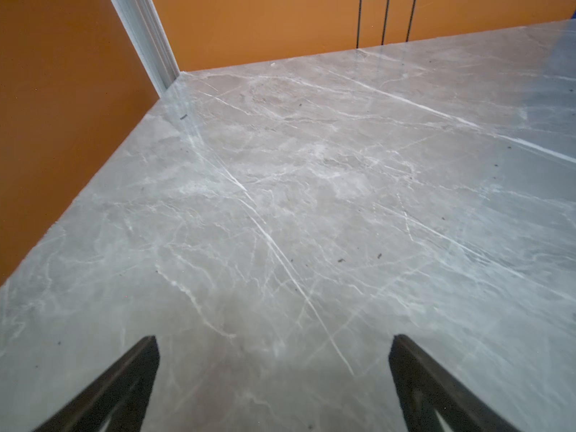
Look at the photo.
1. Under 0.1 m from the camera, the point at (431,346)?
No.
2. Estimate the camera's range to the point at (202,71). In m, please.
That's 0.41 m.
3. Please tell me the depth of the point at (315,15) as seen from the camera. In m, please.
0.37 m from the camera.
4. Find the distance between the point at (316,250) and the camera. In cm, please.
The camera is 17 cm from the point at (316,250).
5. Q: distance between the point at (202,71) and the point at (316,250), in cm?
Around 39 cm.
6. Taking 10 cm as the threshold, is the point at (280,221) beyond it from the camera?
Yes.
